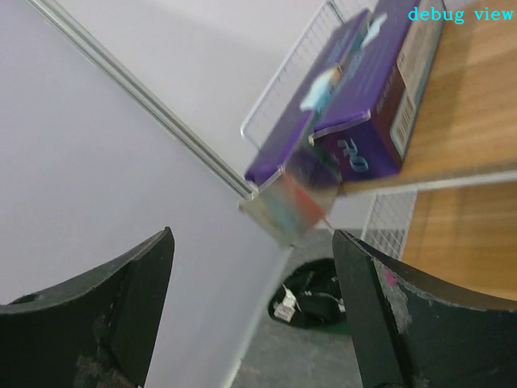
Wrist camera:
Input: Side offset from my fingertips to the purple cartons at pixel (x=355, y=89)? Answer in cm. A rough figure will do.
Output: 6 right
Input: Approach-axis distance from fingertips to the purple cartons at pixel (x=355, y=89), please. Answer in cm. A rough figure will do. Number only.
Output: 9
